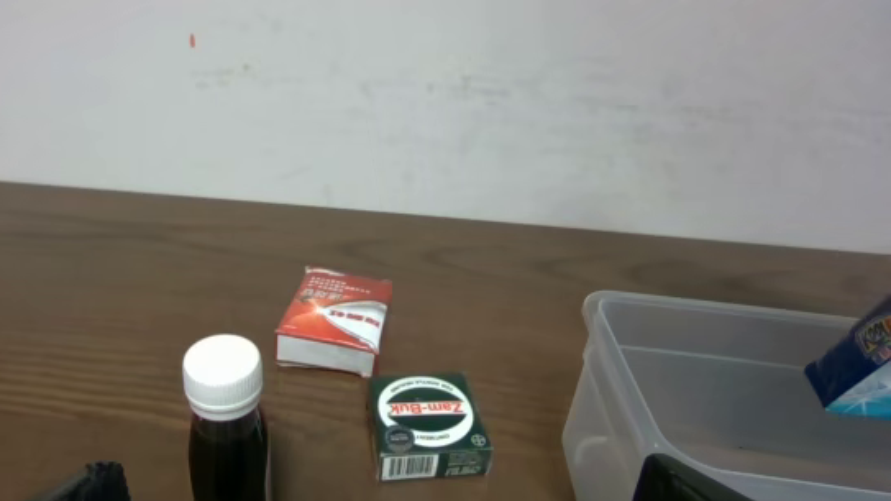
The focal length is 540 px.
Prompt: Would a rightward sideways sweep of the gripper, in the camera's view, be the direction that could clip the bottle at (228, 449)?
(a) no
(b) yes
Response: (a) no

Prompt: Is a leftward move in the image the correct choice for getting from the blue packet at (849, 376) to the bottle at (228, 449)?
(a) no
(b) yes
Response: (b) yes

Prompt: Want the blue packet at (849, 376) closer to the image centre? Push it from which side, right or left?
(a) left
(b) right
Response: (b) right

